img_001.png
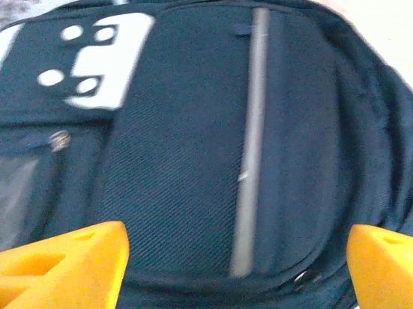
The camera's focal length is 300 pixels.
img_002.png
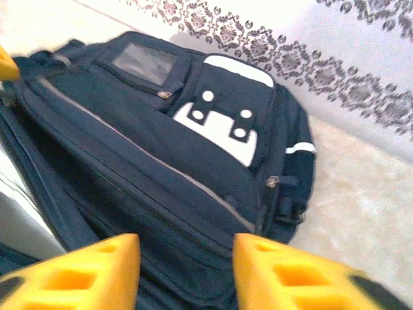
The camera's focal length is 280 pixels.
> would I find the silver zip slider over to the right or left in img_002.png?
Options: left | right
right
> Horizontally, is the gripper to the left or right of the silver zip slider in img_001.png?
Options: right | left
right
